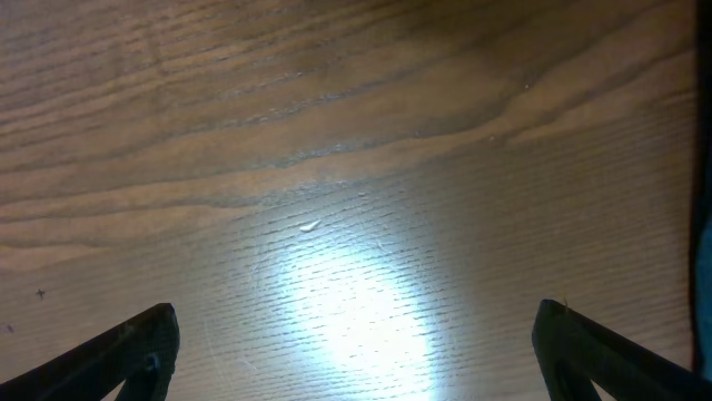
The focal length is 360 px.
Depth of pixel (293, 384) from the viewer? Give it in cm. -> Pixel (293, 384) has a depth from the camera of 24.4 cm.
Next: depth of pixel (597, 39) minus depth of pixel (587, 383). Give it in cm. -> In this image, pixel (597, 39) is behind pixel (587, 383) by roughly 10.0 cm.
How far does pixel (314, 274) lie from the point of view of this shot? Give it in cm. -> The z-distance from the camera to pixel (314, 274) is 22.2 cm.
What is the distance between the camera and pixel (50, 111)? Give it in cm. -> Seen from the camera, pixel (50, 111) lies at a depth of 20.2 cm.
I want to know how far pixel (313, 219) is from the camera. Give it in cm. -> Looking through the camera, pixel (313, 219) is about 21.3 cm away.
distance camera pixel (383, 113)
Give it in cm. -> Pixel (383, 113) has a depth from the camera of 19.5 cm.
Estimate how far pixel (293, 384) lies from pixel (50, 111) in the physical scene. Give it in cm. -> The real-world distance between pixel (50, 111) and pixel (293, 384) is approximately 22.2 cm.
